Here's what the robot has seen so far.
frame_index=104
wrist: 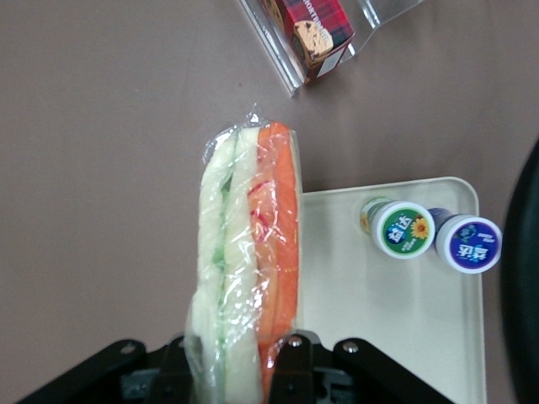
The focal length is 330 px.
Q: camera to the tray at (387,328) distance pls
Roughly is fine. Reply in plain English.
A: Close to 0.40 meters.
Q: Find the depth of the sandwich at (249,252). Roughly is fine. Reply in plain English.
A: Somewhere near 0.12 meters.
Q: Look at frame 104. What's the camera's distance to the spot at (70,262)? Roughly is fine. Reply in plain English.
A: About 0.41 meters from the camera.
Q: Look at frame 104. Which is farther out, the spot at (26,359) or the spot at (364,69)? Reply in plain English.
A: My answer is the spot at (26,359).
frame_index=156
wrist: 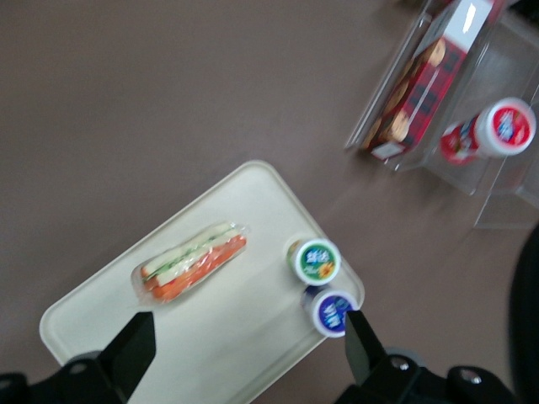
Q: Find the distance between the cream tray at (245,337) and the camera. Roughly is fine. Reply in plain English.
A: I'd estimate 0.46 meters.
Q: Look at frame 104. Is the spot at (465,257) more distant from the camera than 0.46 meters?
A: No
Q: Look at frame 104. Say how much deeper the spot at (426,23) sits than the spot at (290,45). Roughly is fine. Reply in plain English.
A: That's about 0.05 meters.
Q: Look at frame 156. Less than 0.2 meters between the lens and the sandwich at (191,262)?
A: No
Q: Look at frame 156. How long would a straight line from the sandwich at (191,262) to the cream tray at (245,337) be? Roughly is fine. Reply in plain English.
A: Just about 0.15 meters.
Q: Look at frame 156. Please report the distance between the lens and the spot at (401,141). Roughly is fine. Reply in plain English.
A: It's 0.38 meters away.
